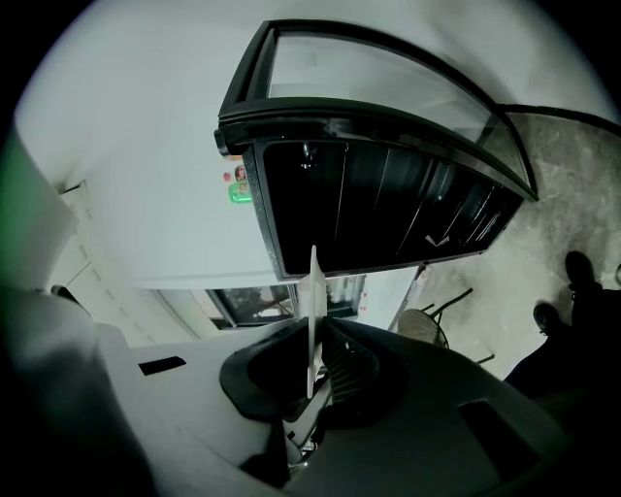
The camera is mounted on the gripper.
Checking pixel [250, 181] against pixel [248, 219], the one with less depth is pixel [250, 181].
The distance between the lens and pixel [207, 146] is 0.391m.
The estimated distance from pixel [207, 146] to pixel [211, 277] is 0.727m.
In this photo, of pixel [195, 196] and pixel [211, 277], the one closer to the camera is pixel [195, 196].
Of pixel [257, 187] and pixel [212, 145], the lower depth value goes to pixel [257, 187].
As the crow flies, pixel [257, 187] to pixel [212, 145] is 0.428m.
